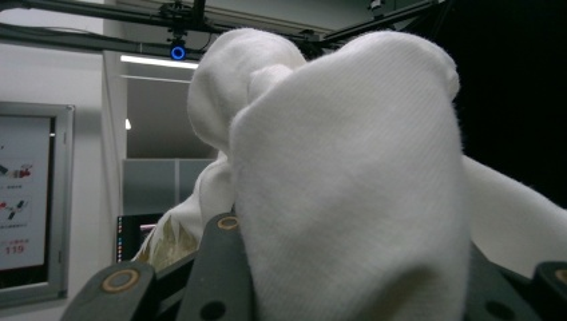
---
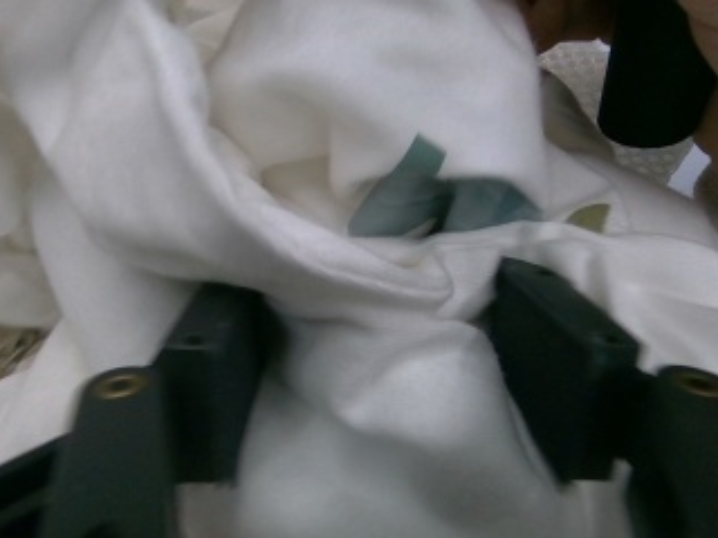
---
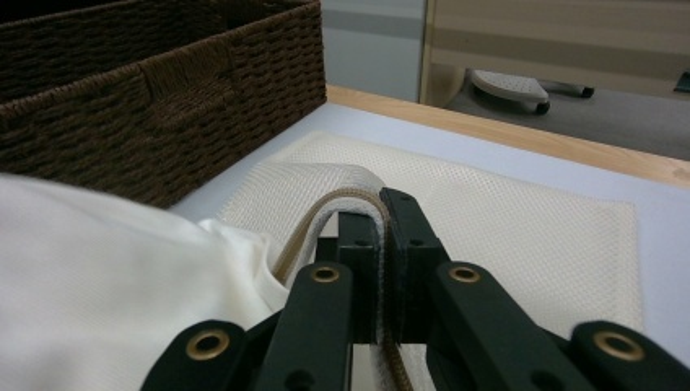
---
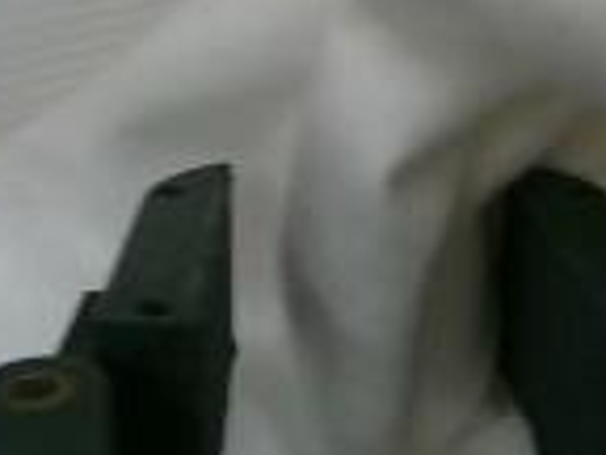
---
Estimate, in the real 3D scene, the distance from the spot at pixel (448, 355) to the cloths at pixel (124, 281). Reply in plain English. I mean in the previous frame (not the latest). Around 19 cm, point to point.
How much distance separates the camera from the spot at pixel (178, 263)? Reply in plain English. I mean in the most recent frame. Close to 8 cm.
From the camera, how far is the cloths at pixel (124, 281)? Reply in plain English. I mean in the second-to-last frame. I'd say 20 cm.
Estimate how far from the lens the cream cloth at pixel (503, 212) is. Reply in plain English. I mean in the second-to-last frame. Approximately 28 cm.
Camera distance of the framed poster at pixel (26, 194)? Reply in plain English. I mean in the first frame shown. The depth is 112 cm.
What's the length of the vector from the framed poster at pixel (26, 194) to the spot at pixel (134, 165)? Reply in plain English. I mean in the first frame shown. Just about 81 cm.
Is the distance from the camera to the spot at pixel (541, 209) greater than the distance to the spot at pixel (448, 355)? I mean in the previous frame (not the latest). yep
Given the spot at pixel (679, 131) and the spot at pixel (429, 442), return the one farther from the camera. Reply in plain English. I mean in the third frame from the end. The spot at pixel (679, 131) lies farther out.
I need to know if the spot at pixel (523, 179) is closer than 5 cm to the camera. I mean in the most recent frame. nope
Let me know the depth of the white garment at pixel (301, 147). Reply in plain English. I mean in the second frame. The white garment at pixel (301, 147) sits about 10 cm away.
